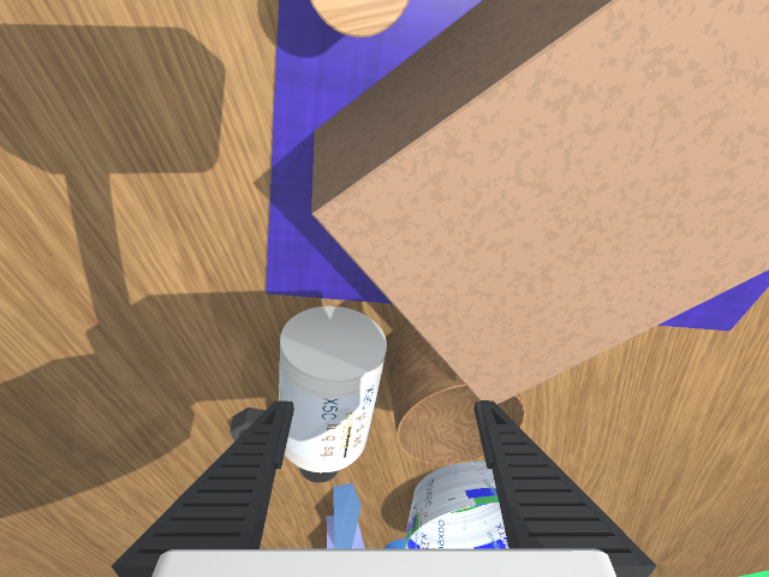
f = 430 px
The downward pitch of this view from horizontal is 53°.
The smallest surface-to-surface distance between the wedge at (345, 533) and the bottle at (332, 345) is 8.3 cm.
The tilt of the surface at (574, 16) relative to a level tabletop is 90°.
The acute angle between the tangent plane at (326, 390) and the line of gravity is 82°.
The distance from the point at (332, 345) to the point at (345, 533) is 22.0 cm.
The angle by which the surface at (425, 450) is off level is 89°.
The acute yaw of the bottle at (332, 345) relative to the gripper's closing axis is 81°.
